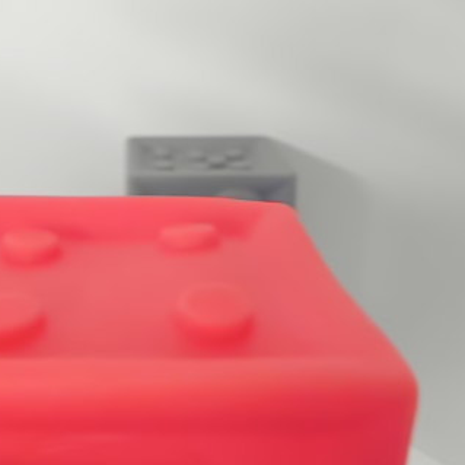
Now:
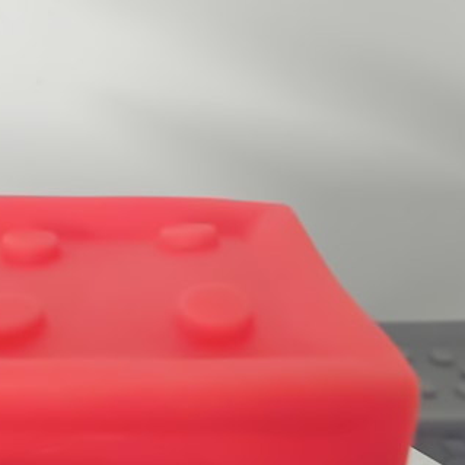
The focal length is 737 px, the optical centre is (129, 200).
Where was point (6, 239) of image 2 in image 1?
moved
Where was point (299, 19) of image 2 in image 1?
out of view
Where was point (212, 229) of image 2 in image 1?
moved
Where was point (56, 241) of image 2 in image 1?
moved
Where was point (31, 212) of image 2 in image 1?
moved
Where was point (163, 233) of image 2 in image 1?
moved
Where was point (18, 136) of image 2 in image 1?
out of view
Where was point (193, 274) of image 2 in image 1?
moved
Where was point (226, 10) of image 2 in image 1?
out of view
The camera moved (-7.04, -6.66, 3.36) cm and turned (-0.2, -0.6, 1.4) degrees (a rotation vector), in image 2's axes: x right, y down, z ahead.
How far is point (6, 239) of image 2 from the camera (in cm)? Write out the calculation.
Same point in image 1: it moved, so can't triangulate
Depth ≈ 9.2 cm
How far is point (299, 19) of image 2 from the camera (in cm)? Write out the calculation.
Same point in image 1: out of view, so can't triangulate
Depth ≈ 21.9 cm
